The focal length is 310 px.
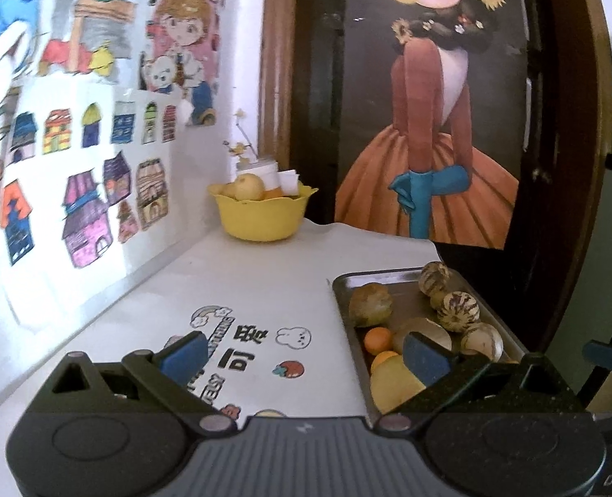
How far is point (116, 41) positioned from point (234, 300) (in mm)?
401

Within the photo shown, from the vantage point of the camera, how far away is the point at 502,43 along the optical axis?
2.141 ft

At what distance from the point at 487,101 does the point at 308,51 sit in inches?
22.27

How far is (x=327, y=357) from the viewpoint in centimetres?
31.1

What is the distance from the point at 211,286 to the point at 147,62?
1.191 feet

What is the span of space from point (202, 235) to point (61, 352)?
15.46 inches

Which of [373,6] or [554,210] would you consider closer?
[373,6]

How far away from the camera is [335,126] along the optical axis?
2.798ft

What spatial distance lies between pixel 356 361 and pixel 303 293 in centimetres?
16.3

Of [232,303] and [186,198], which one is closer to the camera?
[232,303]

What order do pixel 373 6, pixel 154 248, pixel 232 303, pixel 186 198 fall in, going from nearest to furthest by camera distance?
pixel 232 303 → pixel 154 248 → pixel 186 198 → pixel 373 6

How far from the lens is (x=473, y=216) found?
878 millimetres

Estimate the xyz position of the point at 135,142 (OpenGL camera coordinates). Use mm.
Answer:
(-243, 153, -371)

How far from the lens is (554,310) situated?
699 mm

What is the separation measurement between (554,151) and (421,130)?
496mm

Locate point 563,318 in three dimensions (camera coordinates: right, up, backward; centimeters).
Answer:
(76.0, -19.5, -64.6)

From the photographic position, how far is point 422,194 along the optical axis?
88.3 centimetres

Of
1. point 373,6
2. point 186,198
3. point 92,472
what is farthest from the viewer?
point 373,6

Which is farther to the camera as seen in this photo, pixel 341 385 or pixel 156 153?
pixel 156 153

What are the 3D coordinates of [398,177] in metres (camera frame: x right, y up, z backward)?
(0.276, 0.215, -0.877)

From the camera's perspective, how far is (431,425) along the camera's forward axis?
0.054 m

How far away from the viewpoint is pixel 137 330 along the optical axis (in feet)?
1.051

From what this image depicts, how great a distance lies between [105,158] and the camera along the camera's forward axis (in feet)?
1.035
